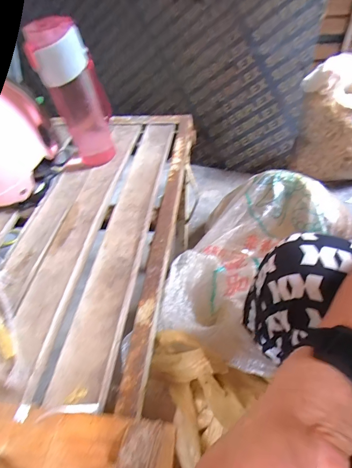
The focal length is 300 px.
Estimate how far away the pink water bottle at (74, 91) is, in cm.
50.2
